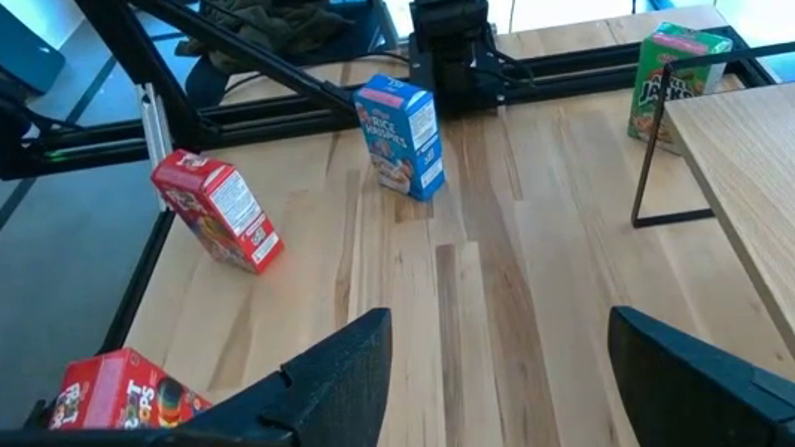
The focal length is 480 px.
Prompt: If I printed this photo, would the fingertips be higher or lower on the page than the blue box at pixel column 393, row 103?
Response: lower

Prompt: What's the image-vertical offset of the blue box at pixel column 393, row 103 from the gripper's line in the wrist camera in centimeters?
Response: up: 2

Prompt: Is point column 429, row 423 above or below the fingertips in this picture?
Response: below

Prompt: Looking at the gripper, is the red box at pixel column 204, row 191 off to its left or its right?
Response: left

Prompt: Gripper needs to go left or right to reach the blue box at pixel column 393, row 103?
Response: left

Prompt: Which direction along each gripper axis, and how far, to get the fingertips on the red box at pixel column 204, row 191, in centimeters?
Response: left: 24, down: 5, forward: 31

